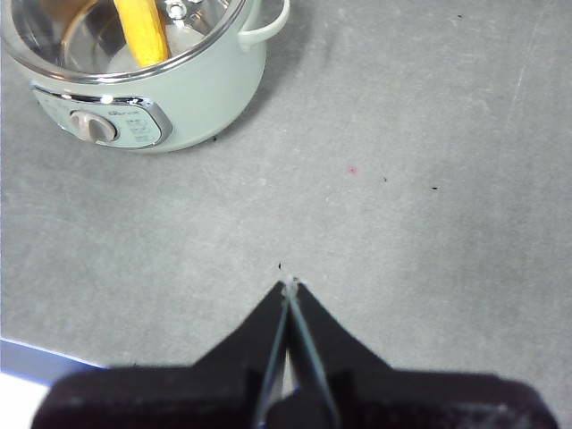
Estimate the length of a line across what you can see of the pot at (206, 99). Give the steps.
Physical span ≈ 21.6 cm
Edges: (25, 76), (262, 76)
Span in the image = 262 − 25 = 237 px
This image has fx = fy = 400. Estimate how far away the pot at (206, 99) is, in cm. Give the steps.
Distance = focal length × physical span ÷ span in the image = 400 × 21.6 ÷ 237 = 36.5 cm
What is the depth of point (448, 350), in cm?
37.7
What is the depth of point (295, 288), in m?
0.118
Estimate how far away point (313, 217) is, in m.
0.423
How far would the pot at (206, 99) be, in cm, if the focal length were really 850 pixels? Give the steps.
Distance = focal length × physical span ÷ span in the image = 850 × 21.6 ÷ 237 = 77.5 cm
